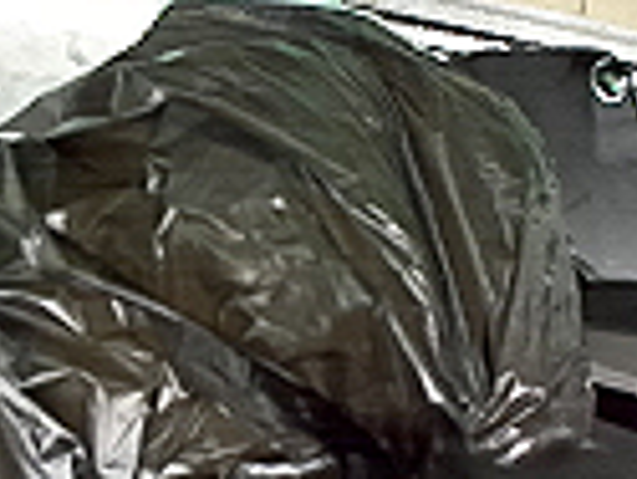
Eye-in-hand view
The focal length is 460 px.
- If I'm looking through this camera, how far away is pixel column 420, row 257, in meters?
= 0.133
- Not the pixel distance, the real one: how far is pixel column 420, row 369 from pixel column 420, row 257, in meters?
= 0.031
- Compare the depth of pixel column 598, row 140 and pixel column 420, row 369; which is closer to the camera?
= pixel column 420, row 369
